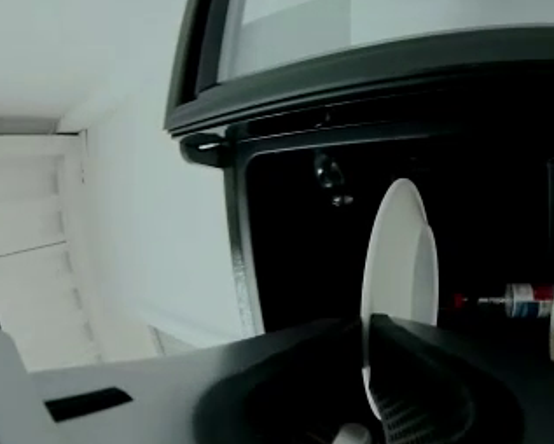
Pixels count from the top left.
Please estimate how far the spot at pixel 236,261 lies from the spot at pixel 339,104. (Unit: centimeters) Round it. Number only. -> 19
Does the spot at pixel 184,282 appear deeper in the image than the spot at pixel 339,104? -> yes
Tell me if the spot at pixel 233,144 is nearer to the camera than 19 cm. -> no
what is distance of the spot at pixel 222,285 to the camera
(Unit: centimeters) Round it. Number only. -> 89
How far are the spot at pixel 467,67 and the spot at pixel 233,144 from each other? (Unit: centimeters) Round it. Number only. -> 21
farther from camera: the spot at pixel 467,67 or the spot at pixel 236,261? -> spot at pixel 236,261
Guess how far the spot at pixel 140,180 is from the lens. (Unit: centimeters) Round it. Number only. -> 107
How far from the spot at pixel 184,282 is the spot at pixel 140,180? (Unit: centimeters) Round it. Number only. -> 42
